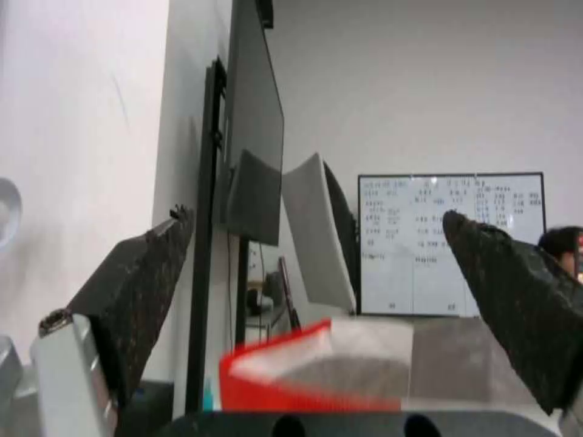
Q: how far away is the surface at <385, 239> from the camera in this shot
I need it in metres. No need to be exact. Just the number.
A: 2.7
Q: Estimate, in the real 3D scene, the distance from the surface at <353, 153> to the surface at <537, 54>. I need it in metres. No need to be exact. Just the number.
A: 1.9
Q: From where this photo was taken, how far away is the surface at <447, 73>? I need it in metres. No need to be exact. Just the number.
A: 2.9
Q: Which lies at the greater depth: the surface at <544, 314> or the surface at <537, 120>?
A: surface at <537, 120>
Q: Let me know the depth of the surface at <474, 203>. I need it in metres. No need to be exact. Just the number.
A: 2.6
